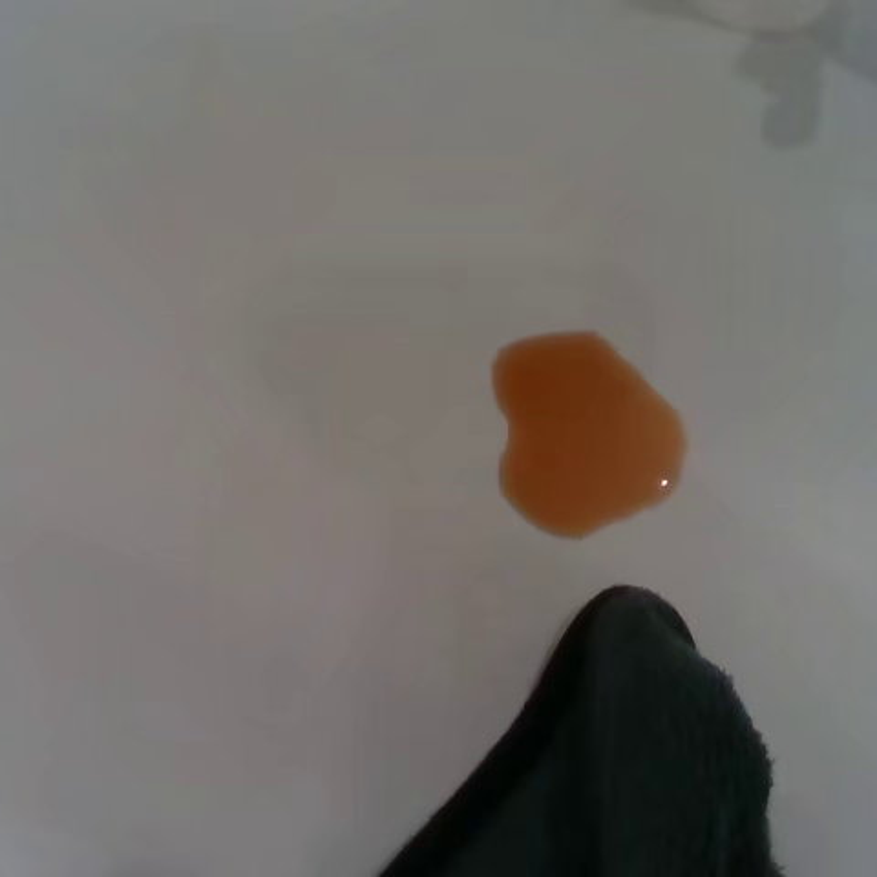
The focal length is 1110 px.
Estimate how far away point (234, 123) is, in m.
0.309
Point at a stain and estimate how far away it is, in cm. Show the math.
Location: (594, 455)
Endpoints: (509, 439), (682, 426)
Apparent size = √((682 - 509)² + (439 - 426)²) = 173 px
Real size ≈ 4.2 cm
Distance = focal length · real size / apparent size = 1110 · 4.2 / 173 = 26.9 cm
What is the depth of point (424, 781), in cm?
21.6
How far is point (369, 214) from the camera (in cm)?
29.5
